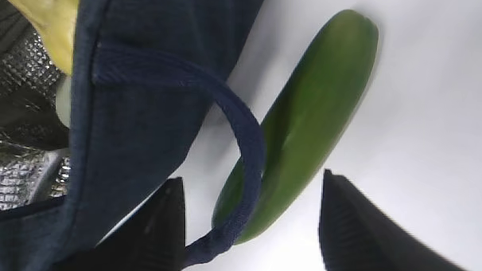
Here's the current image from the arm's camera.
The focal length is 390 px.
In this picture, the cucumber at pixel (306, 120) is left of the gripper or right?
From the hand's current position, the cucumber at pixel (306, 120) is to the right.
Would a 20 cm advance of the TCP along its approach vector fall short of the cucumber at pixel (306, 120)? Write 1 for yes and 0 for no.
0
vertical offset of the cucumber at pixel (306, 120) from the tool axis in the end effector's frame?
The up/down offset of the cucumber at pixel (306, 120) from the tool axis, in the tool frame, is 2.4 cm down.
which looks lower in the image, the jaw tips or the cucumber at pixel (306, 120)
In the image, the jaw tips appear lower than the cucumber at pixel (306, 120).
